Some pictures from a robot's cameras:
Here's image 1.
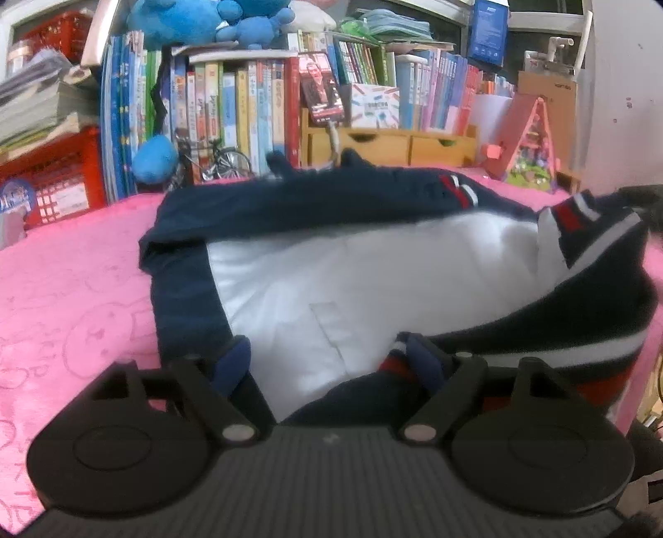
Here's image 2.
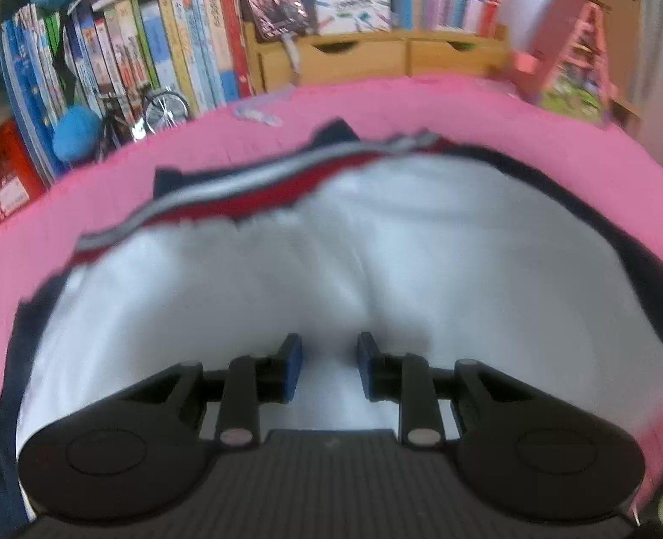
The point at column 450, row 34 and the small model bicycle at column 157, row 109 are 50 cm apart.
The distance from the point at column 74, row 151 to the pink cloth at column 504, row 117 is 57 cm.
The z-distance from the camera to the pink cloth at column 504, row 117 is 35 cm.
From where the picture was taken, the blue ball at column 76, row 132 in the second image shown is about 28 cm away.
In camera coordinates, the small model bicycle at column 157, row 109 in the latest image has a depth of 36 cm.
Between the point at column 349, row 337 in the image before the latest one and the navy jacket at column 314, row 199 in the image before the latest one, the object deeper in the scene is the navy jacket at column 314, row 199 in the image before the latest one.
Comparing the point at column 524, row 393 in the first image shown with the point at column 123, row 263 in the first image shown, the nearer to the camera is the point at column 524, row 393 in the first image shown.
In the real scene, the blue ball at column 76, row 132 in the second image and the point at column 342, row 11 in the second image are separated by 40 cm, point to point.
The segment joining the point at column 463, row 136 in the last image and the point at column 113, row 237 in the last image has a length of 34 cm.
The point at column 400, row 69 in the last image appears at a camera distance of 43 cm.
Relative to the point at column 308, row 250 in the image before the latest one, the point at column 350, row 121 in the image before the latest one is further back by 31 cm.
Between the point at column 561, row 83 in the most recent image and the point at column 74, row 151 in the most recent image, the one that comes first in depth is the point at column 74, row 151 in the most recent image.
